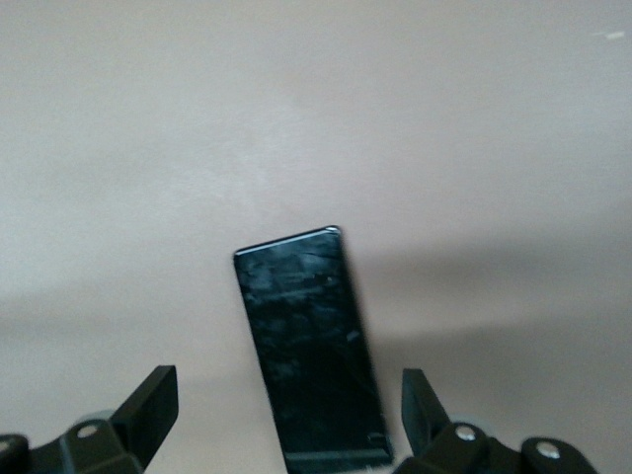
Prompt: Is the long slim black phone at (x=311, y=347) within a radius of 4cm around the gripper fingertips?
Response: No.

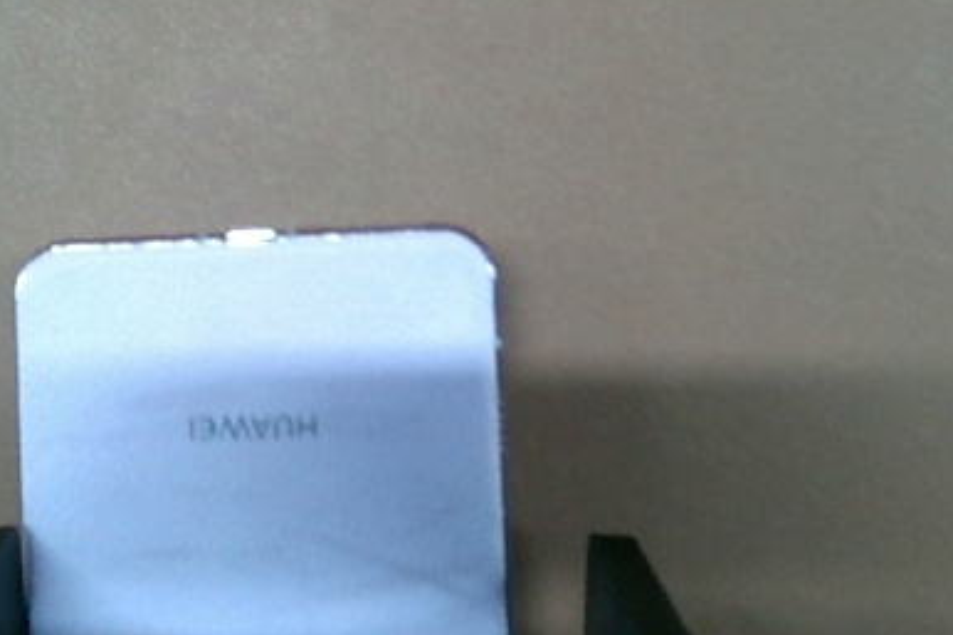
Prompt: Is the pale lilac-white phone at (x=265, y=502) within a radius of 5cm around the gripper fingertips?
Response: Yes.

